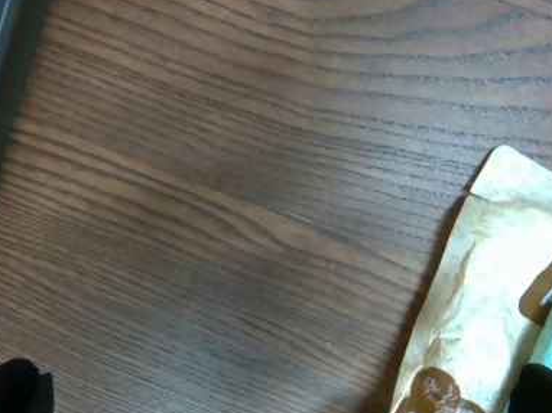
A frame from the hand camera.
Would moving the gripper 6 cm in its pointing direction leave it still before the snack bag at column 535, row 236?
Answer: Yes.
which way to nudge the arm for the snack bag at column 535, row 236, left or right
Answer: right
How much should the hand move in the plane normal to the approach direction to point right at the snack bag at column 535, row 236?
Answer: 11.6 cm to the right, 2.2 cm down.
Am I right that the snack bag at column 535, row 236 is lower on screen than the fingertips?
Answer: No.
